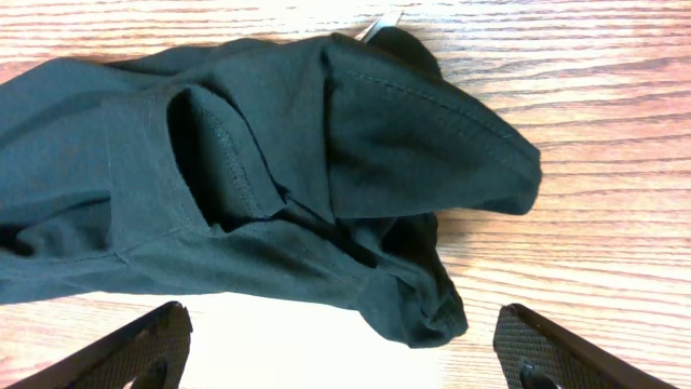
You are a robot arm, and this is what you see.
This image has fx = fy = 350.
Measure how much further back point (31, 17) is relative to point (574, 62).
3.3 cm
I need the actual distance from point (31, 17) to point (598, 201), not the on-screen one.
34.5 cm
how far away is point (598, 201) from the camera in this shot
19.7 cm
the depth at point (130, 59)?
20.4 cm
